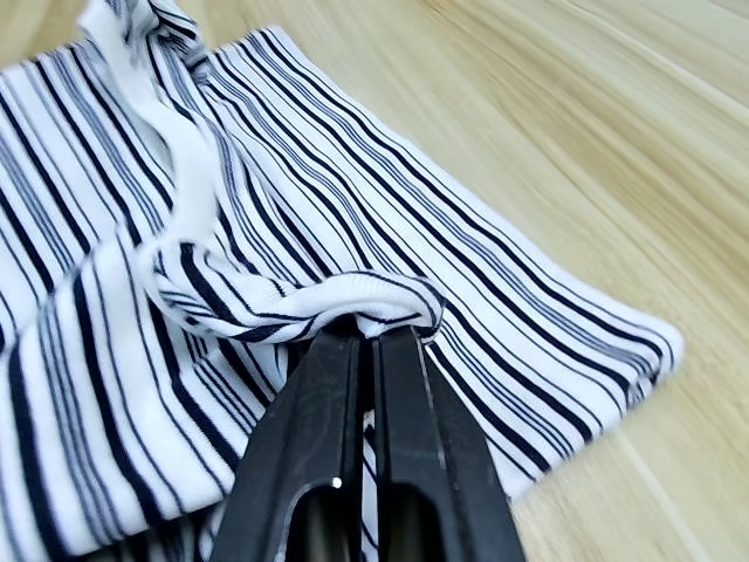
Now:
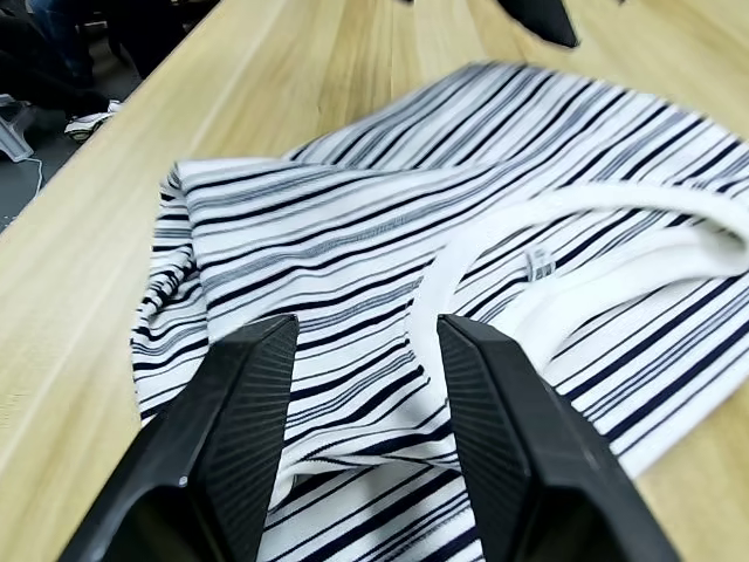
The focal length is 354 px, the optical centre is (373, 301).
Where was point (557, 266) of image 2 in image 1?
moved
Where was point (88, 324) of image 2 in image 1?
out of view
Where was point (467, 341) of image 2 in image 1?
on the gripper
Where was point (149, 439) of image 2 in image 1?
on the gripper
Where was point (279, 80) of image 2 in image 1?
out of view
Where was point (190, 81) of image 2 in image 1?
out of view
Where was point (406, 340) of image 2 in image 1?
moved
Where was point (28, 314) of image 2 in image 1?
out of view
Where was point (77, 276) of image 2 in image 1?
out of view
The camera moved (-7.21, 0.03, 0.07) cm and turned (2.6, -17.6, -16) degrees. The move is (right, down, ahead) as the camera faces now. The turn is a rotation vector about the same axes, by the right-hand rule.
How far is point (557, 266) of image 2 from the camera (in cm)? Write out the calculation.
Match in image 1: it moved, so can't triangulate
Depth by eye: about 15.9 cm
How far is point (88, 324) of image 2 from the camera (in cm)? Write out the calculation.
Match in image 1: out of view, so can't triangulate
Depth by eye: about 16.3 cm
